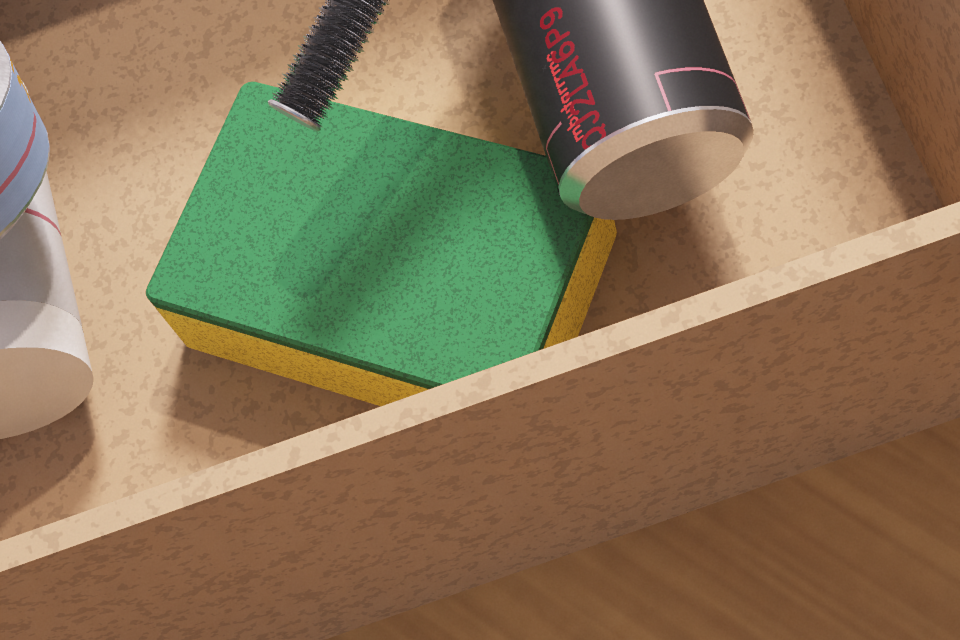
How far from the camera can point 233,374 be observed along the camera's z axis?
1.790 ft

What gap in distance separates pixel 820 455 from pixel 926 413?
1.18 inches

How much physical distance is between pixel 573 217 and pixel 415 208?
0.146 ft

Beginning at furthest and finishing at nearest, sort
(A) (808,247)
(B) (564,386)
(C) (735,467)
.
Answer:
(A) (808,247)
(C) (735,467)
(B) (564,386)

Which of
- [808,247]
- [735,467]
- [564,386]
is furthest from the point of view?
[808,247]

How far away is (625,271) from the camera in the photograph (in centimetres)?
53.7

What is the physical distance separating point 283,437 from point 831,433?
0.513 feet

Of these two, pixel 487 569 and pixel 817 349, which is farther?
pixel 487 569

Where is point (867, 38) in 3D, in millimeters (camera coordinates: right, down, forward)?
(114, -83, 547)

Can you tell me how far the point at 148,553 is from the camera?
420 millimetres

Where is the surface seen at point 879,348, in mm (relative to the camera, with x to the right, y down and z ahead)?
(95, 7, 443)

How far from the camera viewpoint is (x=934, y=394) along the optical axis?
48.3cm

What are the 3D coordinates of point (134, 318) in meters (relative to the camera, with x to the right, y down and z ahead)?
(-0.104, 0.000, 0.559)

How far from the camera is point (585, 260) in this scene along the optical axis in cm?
51.4

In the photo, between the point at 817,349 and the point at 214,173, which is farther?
the point at 214,173

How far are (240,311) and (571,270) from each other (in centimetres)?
9.2

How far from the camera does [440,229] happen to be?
0.51 m

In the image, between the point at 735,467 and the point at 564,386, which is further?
the point at 735,467

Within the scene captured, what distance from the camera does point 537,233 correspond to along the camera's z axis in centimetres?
50.6

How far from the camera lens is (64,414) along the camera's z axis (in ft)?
1.79

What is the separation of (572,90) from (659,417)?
89 mm

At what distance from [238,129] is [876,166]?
0.606ft

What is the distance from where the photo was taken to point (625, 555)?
1.661 ft
